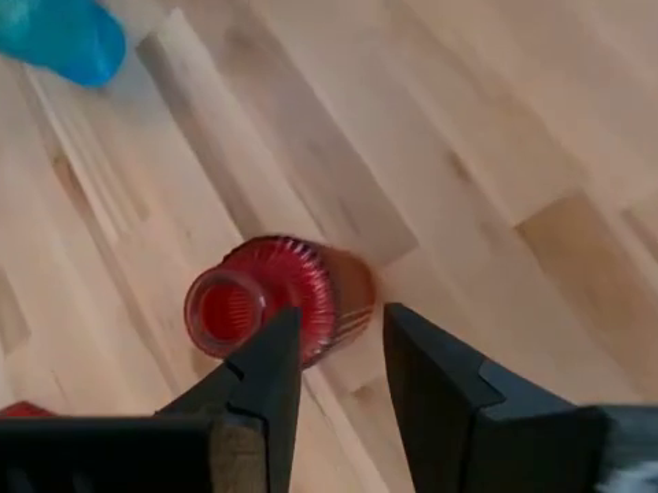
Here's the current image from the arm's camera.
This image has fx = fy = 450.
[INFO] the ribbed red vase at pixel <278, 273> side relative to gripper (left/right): Left
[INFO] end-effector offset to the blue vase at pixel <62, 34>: Left 15.9 centimetres, up 8.3 centimetres, forward 20.9 centimetres
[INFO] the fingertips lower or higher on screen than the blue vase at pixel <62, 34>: Lower
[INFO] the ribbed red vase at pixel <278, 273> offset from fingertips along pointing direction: 6.1 centimetres
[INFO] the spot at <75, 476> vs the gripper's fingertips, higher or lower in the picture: Lower
